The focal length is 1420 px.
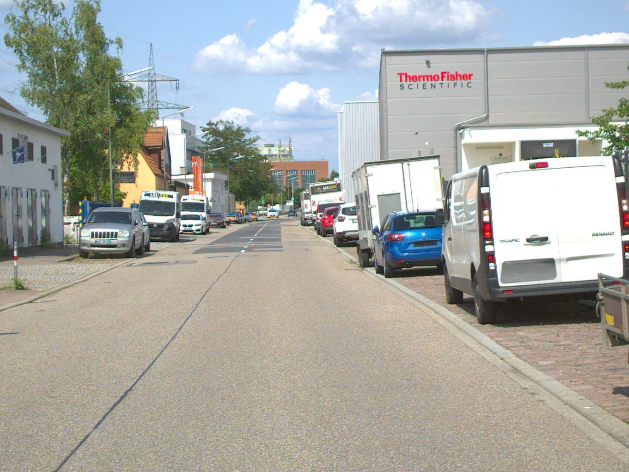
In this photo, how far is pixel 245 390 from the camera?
1171cm

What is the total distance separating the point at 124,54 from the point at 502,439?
66.5 metres

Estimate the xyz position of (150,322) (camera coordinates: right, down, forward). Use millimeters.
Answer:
(-2185, 1152, 18895)

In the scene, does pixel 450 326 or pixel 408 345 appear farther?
pixel 450 326

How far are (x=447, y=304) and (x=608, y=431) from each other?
11265 mm

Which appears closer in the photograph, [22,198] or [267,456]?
[267,456]

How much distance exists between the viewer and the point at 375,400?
36.8ft

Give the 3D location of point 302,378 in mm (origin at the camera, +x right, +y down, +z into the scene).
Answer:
(-105, 1259, 12655)

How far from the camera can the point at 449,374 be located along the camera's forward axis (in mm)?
12855

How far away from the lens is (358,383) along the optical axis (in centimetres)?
1213

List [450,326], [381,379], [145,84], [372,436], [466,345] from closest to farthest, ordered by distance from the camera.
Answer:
[372,436] → [381,379] → [466,345] → [450,326] → [145,84]

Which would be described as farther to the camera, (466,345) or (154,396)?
(466,345)

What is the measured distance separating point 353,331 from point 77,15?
4990 centimetres

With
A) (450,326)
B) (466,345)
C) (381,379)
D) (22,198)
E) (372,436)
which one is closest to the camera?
(372,436)

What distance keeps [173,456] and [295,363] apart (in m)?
5.23

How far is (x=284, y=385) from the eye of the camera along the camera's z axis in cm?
1205

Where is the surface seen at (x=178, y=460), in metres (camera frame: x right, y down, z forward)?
(-0.82, 1.34, 8.53)

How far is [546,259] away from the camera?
1694 cm

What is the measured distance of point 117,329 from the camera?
59.9 ft

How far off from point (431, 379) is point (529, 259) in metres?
4.71

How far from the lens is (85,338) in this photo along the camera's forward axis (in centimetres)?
1706

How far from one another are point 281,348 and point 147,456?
260 inches

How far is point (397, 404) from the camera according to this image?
10921 mm
